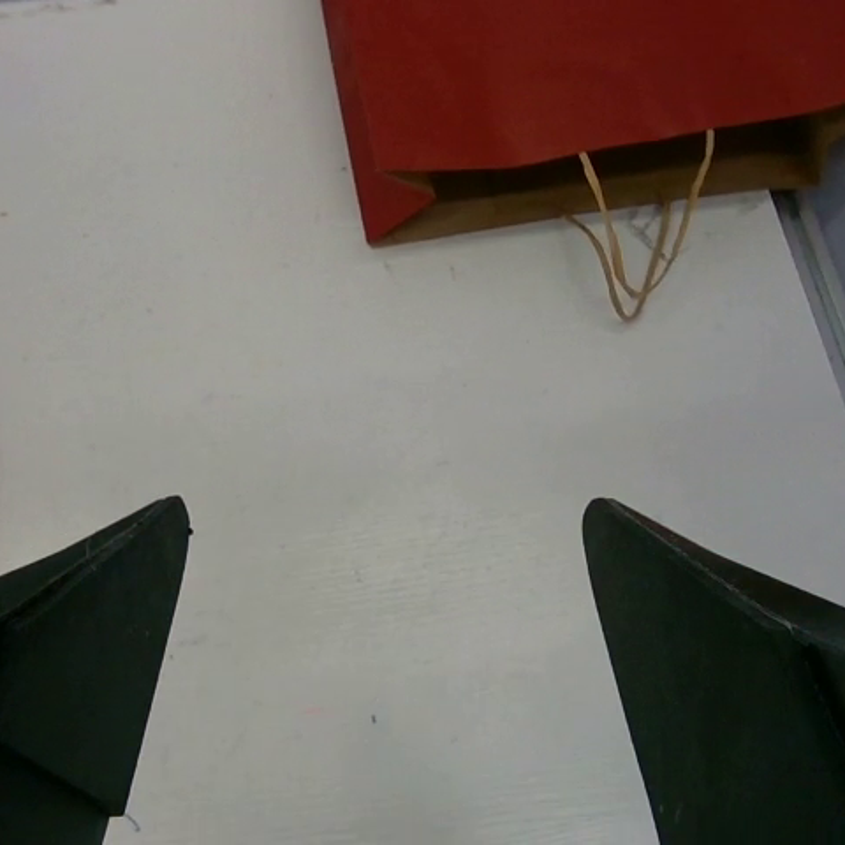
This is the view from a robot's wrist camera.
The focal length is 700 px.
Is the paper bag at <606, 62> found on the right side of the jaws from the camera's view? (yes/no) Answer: Yes
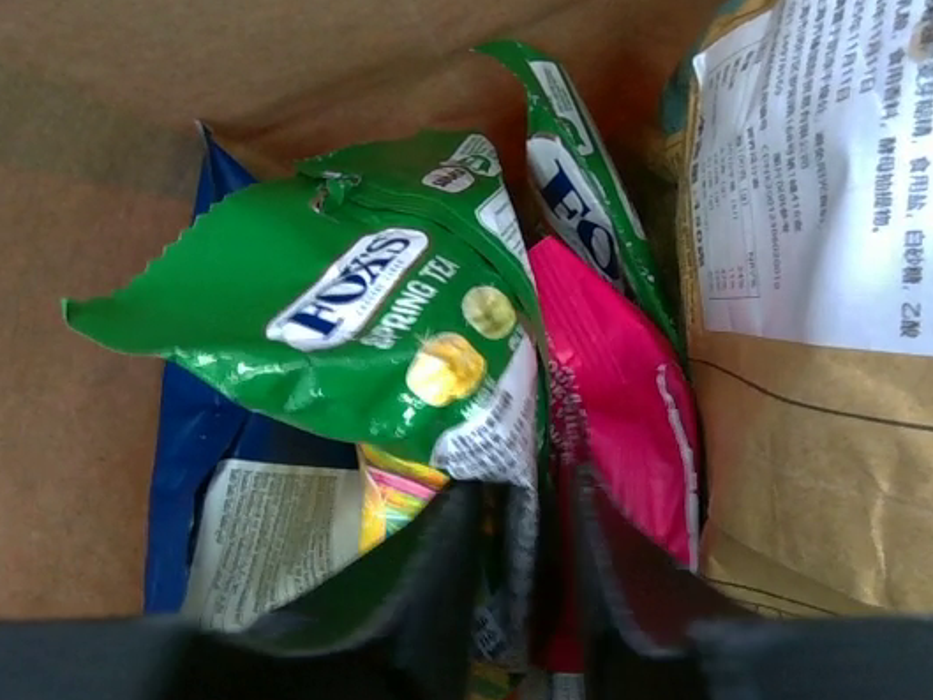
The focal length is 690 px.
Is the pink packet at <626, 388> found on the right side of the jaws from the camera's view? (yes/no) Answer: Yes
